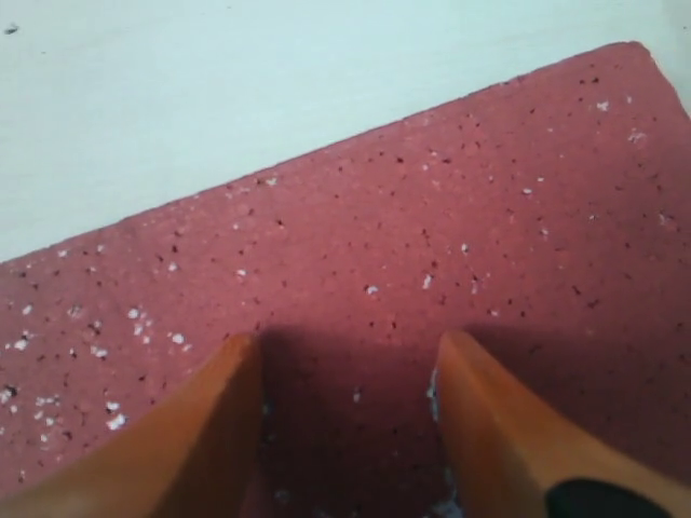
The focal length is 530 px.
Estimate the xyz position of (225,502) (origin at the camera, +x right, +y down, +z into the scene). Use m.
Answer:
(-0.021, 0.046, 0.093)

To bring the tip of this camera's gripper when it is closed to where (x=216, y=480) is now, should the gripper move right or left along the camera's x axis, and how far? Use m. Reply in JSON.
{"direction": "left", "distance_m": 0.022}

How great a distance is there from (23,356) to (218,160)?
83 mm

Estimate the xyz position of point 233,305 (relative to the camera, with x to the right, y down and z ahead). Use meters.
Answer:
(-0.026, 0.017, 0.127)

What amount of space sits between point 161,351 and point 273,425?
0.104ft

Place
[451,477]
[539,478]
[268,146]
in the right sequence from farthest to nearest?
[268,146] > [451,477] > [539,478]

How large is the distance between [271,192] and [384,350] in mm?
48

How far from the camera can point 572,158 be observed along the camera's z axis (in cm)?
13.0

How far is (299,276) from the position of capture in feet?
0.42

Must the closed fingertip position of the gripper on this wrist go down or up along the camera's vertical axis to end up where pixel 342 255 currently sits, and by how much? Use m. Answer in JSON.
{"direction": "up", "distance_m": 0.027}

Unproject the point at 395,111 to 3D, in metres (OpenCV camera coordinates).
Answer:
(0.018, -0.043, 0.185)

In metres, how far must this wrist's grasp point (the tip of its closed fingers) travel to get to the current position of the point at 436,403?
0.02

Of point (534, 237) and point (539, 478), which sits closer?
point (539, 478)

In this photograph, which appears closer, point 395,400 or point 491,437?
point 491,437

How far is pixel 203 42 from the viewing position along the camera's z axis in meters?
0.19

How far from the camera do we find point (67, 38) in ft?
0.63

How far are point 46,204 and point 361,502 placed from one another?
13.7cm

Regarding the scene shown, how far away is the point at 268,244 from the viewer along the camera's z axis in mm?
130

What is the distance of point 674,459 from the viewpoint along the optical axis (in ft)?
0.37

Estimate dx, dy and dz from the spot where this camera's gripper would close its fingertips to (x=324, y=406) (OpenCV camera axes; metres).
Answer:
(-0.006, 0.007, 0.002)

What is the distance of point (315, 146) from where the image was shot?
0.596 feet

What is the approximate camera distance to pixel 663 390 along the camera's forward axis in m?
0.12

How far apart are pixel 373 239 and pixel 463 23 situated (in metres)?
0.11

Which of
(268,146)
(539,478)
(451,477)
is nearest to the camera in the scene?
(539,478)

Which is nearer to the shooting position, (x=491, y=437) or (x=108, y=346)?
(x=491, y=437)

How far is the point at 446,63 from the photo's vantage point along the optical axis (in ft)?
0.62

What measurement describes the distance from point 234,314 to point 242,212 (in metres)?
0.03
